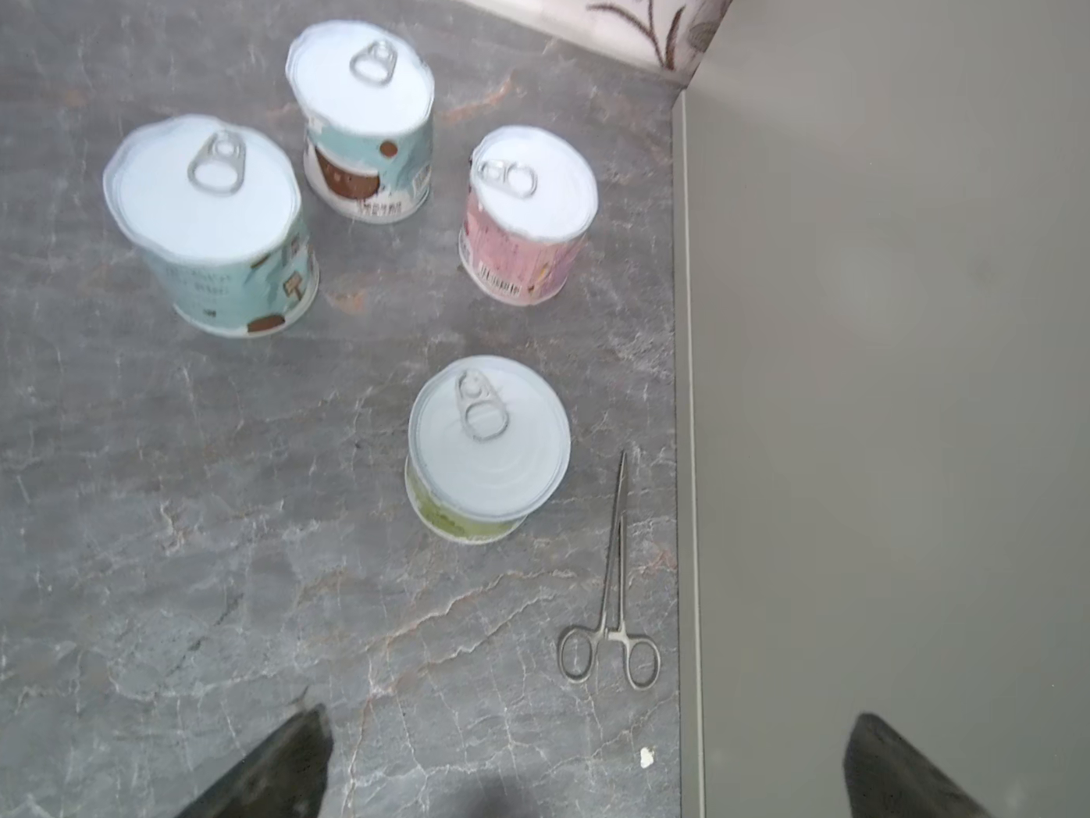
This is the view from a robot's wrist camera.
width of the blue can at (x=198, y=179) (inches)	2.9
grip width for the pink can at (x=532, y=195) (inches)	2.7
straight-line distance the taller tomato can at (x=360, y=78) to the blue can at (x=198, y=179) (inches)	4.0
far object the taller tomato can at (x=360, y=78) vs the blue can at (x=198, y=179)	taller tomato can
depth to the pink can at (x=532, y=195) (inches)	11.7
